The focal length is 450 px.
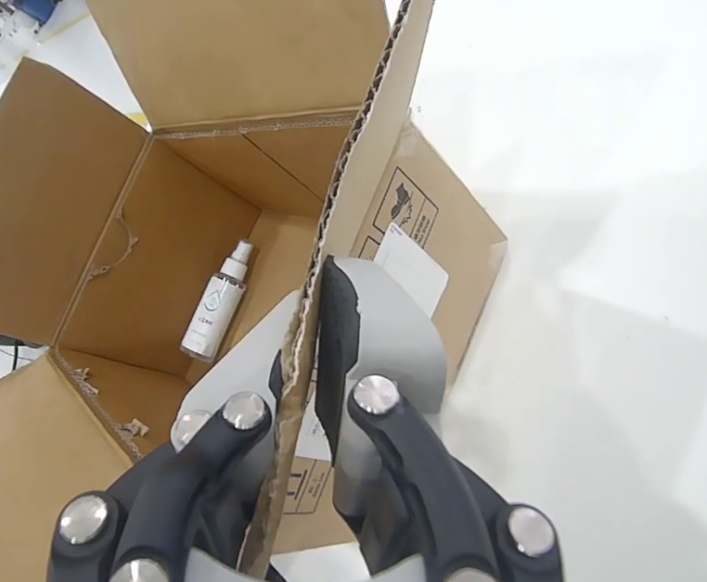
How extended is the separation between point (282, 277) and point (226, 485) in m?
0.382

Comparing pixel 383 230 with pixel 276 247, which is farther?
pixel 276 247

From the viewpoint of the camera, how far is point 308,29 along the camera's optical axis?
22.6cm

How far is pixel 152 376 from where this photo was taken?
0.421m

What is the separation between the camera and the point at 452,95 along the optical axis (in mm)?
423

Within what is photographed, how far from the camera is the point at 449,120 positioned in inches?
16.39

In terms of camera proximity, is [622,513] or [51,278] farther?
[51,278]

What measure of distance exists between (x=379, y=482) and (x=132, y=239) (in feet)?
1.213

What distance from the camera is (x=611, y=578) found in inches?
9.57

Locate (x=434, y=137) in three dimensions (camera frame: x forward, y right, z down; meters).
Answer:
(0.420, 0.072, -0.142)

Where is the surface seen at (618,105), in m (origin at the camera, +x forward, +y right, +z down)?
(0.331, 0.191, -0.135)

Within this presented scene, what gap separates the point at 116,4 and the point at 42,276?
0.710 ft

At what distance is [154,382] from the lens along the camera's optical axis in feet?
1.349

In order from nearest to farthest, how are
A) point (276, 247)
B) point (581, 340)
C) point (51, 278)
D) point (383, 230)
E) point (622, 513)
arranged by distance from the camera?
point (383, 230) < point (622, 513) < point (581, 340) < point (51, 278) < point (276, 247)

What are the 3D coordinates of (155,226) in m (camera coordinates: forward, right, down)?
(0.395, -0.185, -0.059)

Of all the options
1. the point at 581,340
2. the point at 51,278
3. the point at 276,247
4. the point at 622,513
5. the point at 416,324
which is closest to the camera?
the point at 416,324

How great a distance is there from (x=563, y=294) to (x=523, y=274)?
3.1 centimetres

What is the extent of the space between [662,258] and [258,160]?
29.3 centimetres

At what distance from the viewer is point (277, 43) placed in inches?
9.52

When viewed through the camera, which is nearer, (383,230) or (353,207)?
(353,207)

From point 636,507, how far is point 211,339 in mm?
362

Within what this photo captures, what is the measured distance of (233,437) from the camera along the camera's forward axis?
8.0 centimetres

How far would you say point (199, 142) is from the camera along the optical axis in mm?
356
